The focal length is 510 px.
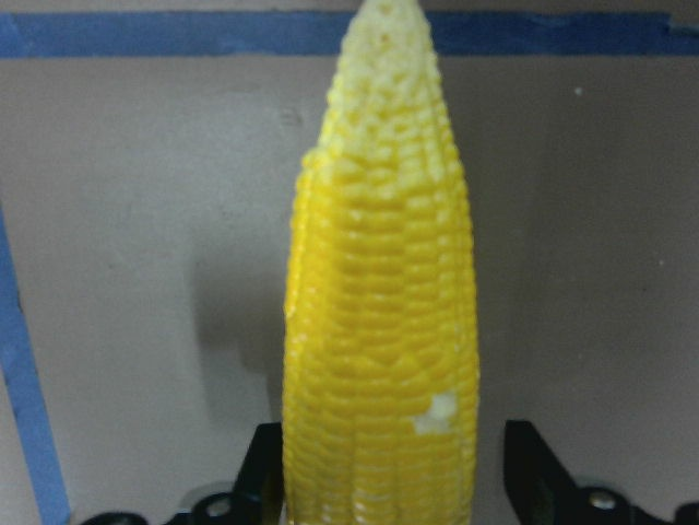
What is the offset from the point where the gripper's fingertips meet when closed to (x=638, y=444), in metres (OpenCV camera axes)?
(0.083, 0.003, 0.007)

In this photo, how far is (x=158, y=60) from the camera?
12.1 centimetres

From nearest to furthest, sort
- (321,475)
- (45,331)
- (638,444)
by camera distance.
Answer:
(321,475) < (45,331) < (638,444)

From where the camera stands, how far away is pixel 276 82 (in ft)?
0.41

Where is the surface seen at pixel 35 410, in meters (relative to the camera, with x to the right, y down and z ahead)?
(-0.096, 0.045, 0.152)

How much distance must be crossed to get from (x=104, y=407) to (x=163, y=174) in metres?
0.07

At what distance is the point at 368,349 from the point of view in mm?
108

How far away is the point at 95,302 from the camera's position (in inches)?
5.56

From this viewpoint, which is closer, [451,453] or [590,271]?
[451,453]

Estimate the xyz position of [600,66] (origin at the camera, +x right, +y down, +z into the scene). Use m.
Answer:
(0.062, -0.049, 0.128)

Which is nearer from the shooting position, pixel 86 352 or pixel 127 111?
pixel 127 111

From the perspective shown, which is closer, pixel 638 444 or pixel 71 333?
pixel 71 333

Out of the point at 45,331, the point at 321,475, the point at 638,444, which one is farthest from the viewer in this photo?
the point at 638,444

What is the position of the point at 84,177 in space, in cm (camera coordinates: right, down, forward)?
(-6.9, -2.2, 13.0)

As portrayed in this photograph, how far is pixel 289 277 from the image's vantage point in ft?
0.39

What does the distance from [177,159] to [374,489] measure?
0.09 m

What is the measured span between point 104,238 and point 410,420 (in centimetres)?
9.2

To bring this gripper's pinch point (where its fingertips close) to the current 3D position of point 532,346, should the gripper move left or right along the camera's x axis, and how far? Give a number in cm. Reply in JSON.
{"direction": "right", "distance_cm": 4.3}

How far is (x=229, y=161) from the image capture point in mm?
130

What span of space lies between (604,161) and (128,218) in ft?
0.42

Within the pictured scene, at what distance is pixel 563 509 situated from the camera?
106 mm

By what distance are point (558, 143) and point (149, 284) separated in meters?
0.12

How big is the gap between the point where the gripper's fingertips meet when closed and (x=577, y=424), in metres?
0.06

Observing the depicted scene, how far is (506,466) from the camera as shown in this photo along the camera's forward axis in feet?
0.46

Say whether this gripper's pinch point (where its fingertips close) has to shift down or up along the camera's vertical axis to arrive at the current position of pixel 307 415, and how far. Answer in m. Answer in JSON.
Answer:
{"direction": "up", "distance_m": 0.023}

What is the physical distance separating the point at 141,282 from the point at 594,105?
13.0 centimetres

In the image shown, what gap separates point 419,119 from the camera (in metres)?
0.10
